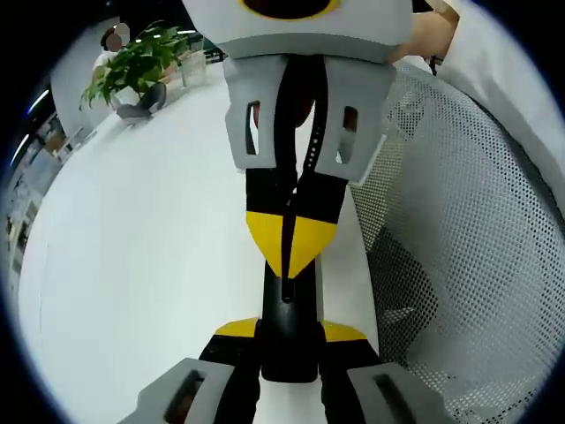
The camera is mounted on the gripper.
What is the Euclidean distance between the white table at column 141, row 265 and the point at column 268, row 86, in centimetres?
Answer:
Roughly 19.4cm.
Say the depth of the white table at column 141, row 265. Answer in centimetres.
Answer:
Roughly 14.4cm.
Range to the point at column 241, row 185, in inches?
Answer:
Roughly 8.0in.
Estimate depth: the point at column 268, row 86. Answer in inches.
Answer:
Roughly 2.8in.
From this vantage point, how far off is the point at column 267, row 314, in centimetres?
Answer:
Roughly 11.8cm.
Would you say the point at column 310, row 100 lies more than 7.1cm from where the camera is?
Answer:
Yes.
